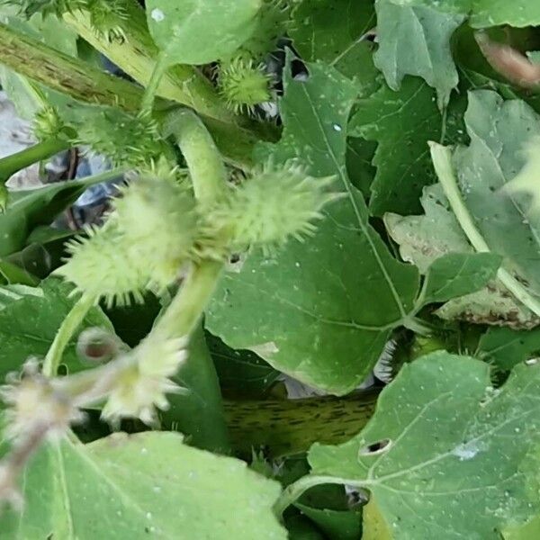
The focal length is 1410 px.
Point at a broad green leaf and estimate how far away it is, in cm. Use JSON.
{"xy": [319, 269], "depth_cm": 30.2}
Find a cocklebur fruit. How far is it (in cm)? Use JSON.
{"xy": [105, 266], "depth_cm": 23.3}
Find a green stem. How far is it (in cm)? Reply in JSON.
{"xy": [296, 421], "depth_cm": 33.9}
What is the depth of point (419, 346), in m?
0.33
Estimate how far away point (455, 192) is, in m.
0.31
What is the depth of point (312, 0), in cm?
32.9
